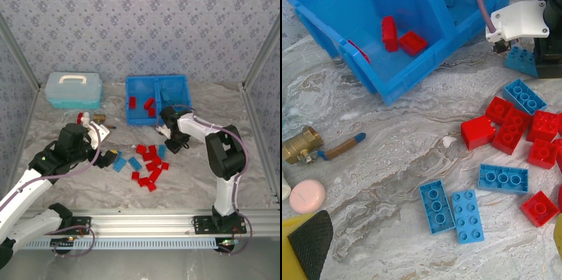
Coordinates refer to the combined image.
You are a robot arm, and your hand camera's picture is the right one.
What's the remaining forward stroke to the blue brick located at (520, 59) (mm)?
Estimated 332 mm.
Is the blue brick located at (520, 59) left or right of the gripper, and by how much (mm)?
Maybe 134 mm right.
